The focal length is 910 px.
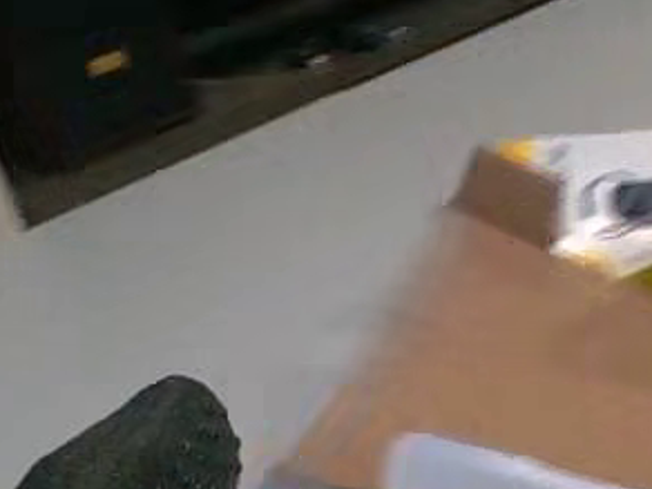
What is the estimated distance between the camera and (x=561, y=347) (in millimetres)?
317

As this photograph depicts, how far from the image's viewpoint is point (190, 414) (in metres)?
0.095

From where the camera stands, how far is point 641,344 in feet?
1.028

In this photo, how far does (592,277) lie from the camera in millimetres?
339

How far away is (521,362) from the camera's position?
1.034 feet

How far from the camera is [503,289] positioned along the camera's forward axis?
0.344 metres

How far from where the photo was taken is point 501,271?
0.351 m

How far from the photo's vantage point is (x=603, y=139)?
0.408m

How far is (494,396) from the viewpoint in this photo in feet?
1.000
